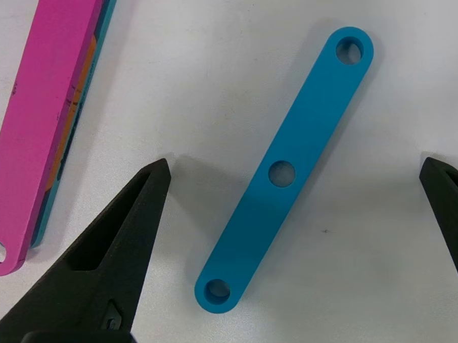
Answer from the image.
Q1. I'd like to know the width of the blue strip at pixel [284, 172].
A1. Probably around 1.8 cm.

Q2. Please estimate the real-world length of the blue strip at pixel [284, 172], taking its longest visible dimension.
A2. Around 11.8 cm, longest side.

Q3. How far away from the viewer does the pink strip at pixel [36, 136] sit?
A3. 11.6 cm, roughly.

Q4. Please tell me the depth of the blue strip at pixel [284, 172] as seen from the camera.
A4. Roughly 12.6 cm from the viewpoint.

